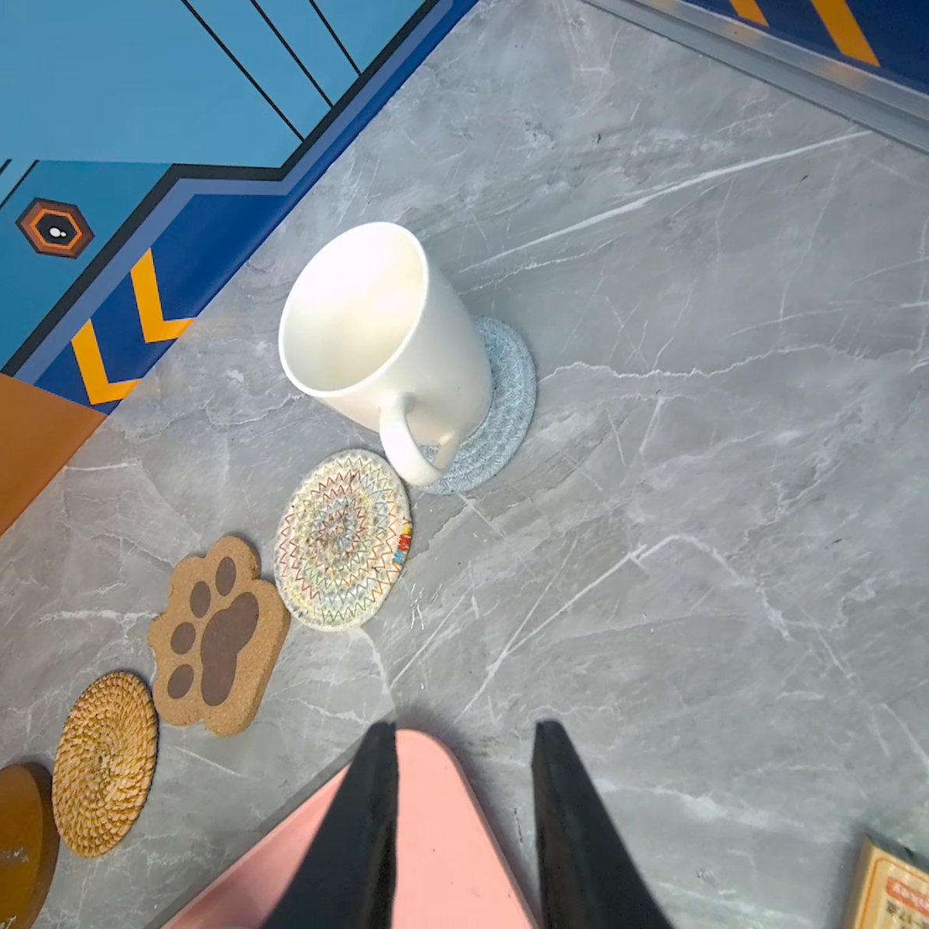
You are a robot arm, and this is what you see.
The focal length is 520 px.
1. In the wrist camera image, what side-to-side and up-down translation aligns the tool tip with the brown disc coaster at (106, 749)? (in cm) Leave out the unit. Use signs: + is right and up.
(-25.4, -25.3)
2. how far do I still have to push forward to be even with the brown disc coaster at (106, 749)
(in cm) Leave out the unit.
17.9
